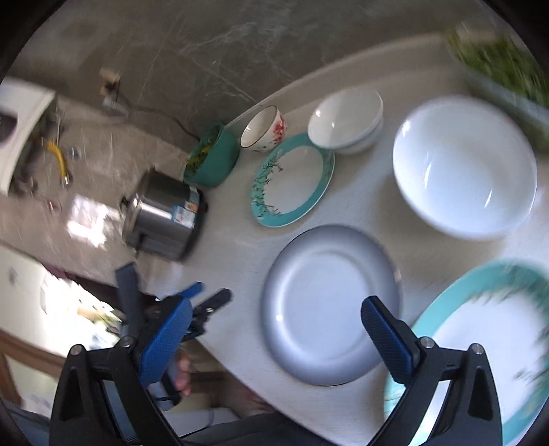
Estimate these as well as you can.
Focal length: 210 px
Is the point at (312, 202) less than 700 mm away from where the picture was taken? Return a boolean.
true
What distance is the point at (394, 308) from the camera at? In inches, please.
~7.1 in
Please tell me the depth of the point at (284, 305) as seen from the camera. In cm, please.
~28.3 cm
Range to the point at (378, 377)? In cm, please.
~16.5 cm
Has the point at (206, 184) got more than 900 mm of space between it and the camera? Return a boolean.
false
